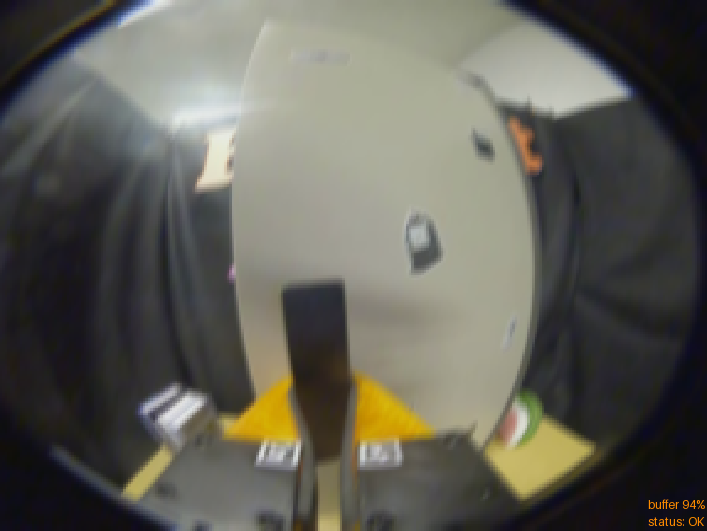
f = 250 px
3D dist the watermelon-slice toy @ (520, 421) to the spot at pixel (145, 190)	1379 millimetres.
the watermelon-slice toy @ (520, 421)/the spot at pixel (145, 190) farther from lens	The spot at pixel (145, 190).
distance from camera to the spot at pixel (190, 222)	667 millimetres.
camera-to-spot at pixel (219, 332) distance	647 millimetres.
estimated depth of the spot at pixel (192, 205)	674 millimetres.
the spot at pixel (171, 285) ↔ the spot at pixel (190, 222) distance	236 millimetres.
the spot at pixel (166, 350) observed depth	594 millimetres.
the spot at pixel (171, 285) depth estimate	633 millimetres.
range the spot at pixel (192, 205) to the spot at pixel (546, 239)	1217 millimetres.
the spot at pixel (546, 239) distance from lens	719 millimetres.
